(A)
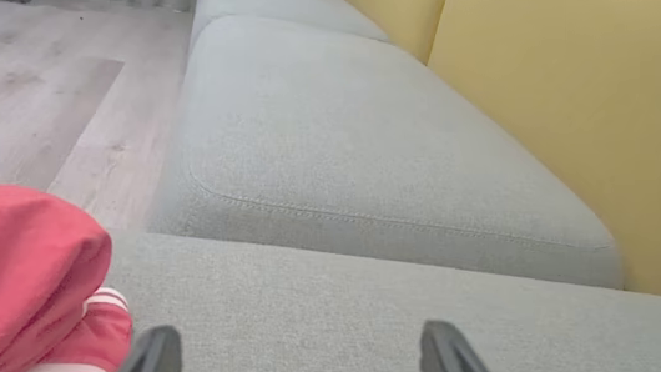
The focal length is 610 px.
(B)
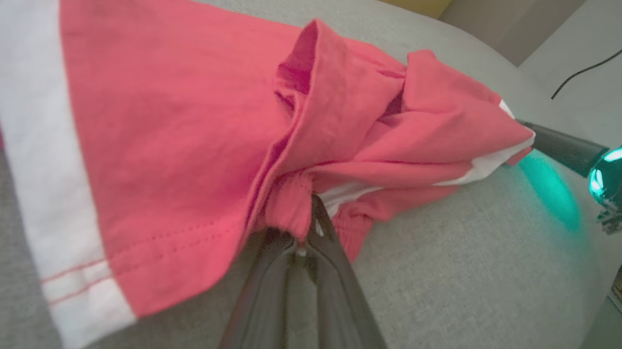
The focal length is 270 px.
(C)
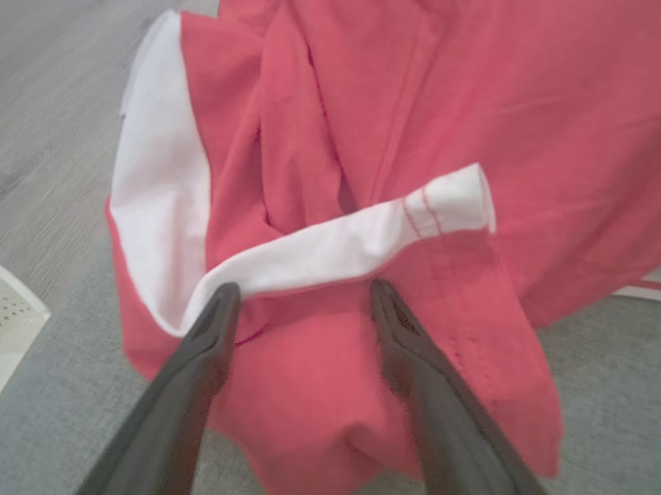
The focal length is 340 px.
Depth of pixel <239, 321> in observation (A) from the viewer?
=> 1.2 feet
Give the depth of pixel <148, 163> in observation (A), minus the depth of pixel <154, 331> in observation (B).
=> 4.8 feet
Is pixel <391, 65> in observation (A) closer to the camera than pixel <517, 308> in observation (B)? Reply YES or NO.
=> NO
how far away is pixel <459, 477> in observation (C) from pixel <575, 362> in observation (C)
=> 0.3 feet
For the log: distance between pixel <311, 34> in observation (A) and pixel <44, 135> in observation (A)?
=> 2.4 feet
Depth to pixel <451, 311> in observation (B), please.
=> 0.5 feet
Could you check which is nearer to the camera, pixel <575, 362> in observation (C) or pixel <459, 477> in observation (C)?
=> Pixel <459, 477> in observation (C)
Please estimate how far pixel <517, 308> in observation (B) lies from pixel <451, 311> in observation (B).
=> 0.2 feet
